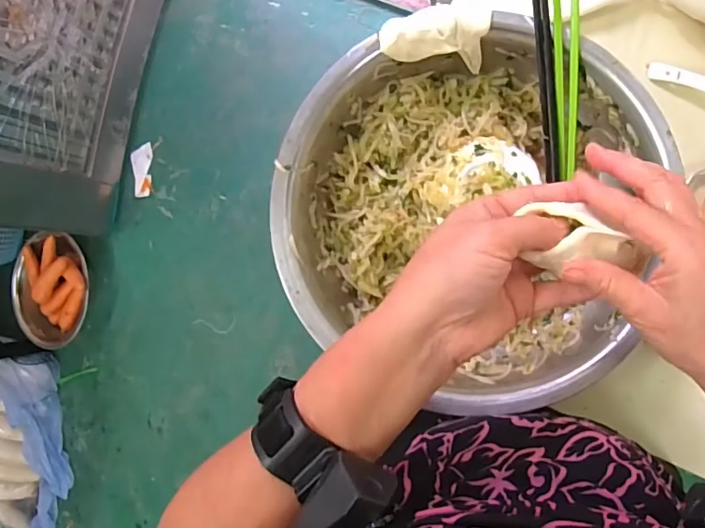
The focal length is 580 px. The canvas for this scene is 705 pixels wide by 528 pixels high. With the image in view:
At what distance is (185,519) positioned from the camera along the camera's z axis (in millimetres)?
303

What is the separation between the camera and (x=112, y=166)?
1.397m

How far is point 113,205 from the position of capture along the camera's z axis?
1416mm

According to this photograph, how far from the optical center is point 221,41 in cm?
138.8

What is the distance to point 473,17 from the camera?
429 millimetres

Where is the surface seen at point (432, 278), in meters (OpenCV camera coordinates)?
(0.037, 0.007, 0.266)

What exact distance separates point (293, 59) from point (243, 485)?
3.967 feet

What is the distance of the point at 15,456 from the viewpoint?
1352mm

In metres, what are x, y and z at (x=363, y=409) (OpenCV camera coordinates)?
(0.005, 0.072, 0.278)

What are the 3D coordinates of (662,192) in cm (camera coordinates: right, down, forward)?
(16.0, -4.2, 27.0)

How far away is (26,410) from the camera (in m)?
1.321

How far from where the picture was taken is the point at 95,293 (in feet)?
4.730

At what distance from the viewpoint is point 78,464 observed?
145.0cm
